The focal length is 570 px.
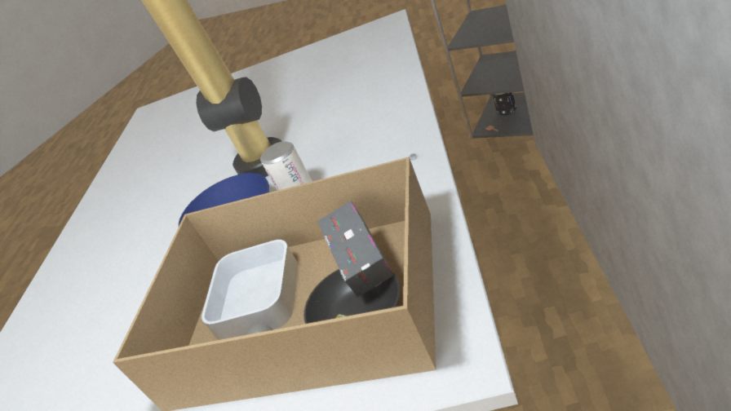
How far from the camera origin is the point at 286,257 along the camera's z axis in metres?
0.91

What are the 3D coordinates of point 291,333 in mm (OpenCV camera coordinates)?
(-88, 153, 676)

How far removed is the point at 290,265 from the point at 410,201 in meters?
0.24

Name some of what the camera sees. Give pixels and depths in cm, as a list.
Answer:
- box [354,249]: 80.4 cm
- tray [251,290]: 93.5 cm
- can [284,165]: 101.0 cm

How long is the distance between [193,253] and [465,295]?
18.40 inches

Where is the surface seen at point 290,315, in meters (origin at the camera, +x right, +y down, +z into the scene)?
(-0.114, 0.167, 0.858)

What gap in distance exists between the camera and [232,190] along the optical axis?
46.38 inches

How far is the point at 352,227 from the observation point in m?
0.83

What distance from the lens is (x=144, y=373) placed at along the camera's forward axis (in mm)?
750

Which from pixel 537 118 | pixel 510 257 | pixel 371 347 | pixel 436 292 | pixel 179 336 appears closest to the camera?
pixel 371 347

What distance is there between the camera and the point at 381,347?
681 millimetres

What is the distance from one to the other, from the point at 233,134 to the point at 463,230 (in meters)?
0.56

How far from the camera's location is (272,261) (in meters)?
0.97

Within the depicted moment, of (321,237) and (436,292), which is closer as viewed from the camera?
(436,292)

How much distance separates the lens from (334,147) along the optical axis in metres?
1.22

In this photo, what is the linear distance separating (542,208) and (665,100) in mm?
1060

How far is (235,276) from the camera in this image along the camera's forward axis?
3.220 feet
